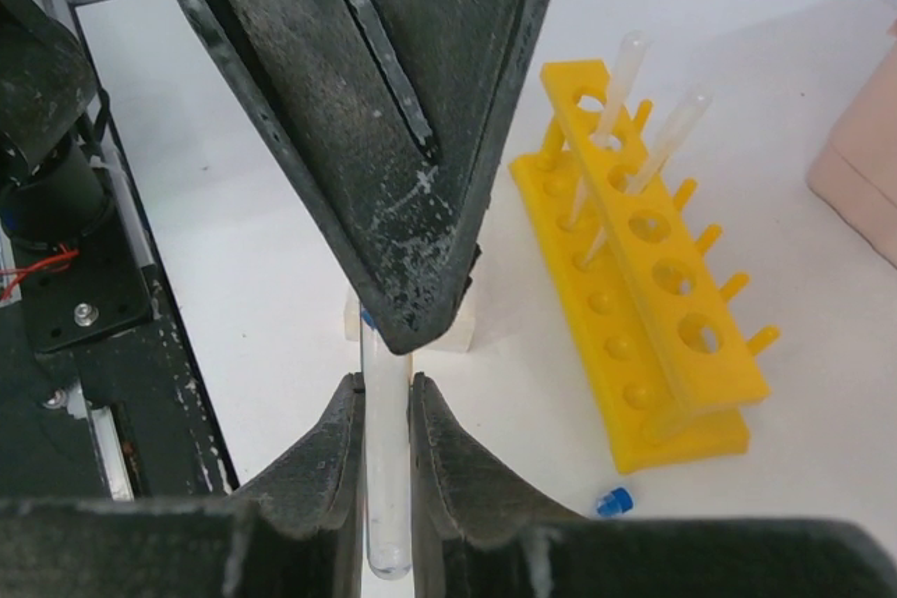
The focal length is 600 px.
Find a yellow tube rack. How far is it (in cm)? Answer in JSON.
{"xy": [664, 347], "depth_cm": 27.7}
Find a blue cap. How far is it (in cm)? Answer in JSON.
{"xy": [615, 503], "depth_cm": 31.7}
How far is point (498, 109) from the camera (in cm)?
9.9
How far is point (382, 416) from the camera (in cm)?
12.6
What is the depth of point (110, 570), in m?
0.032
